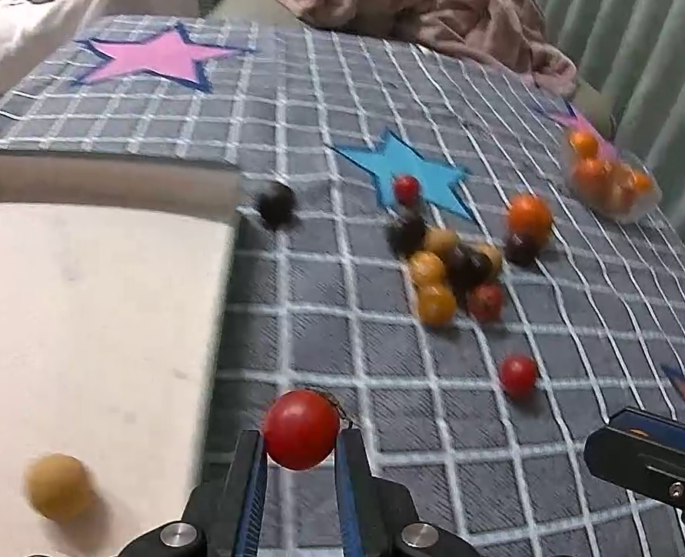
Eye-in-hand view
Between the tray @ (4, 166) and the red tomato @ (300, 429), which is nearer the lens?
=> the red tomato
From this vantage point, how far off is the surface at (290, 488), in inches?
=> 7.2 inches
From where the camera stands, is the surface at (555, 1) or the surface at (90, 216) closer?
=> the surface at (90, 216)
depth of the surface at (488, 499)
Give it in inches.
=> 7.9 inches
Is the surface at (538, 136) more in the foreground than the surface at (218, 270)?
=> nope
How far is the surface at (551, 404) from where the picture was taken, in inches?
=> 9.8 inches
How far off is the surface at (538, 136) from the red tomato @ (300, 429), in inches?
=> 21.6 inches
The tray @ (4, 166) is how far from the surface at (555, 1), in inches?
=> 61.3 inches
